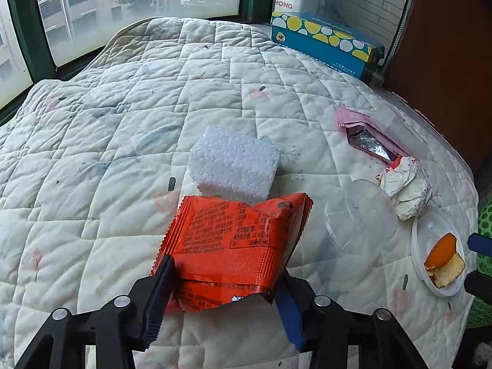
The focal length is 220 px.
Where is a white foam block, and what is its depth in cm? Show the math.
Location: (235, 164)
Endpoints: (189, 156), (275, 173)
Span in pixels = sqrt((275 - 189)^2 + (173 - 156)^2) = 88 px
Physical span: about 6.2 cm
Distance from the camera = focal length * physical span / span in pixels = 220 * 6.2 / 88 = 15.5 cm
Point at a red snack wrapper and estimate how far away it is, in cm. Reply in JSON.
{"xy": [239, 243], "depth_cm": 9.8}
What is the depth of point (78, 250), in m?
0.14
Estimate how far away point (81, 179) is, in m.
0.17
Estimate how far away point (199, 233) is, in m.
0.12
